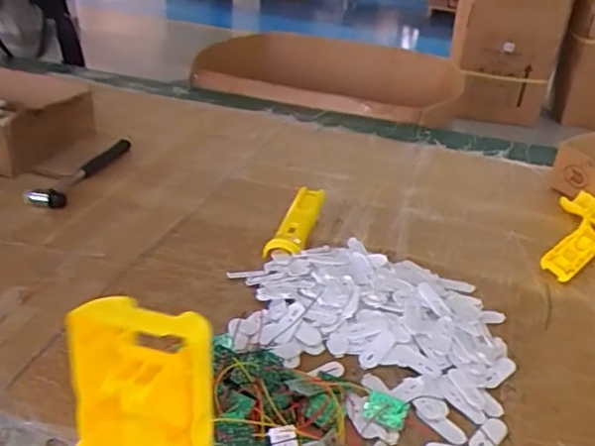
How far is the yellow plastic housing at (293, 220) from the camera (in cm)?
79.8
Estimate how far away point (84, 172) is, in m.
0.911
